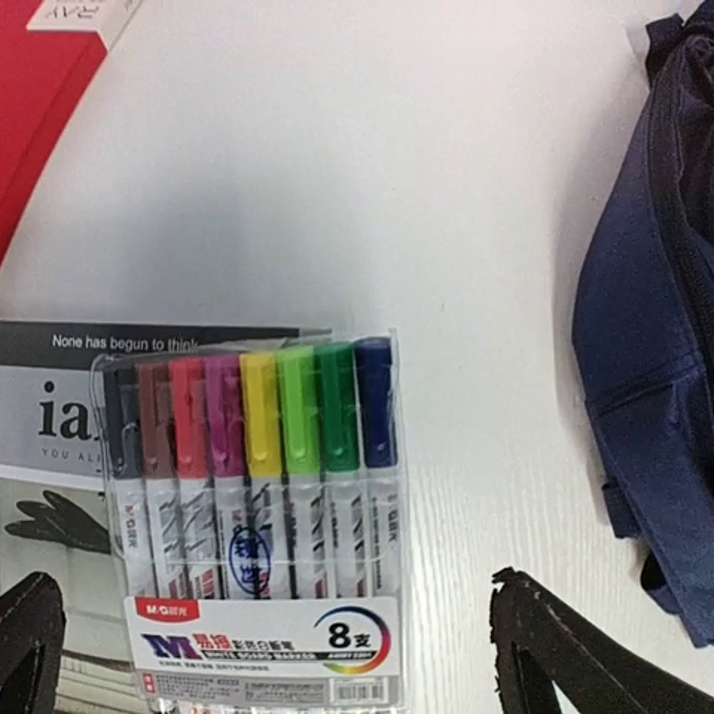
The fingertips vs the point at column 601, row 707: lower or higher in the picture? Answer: Higher
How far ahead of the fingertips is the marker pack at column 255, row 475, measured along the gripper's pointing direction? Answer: Around 2.4 in
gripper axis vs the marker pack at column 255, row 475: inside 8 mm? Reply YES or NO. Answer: NO
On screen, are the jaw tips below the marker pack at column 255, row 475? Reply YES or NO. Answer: YES
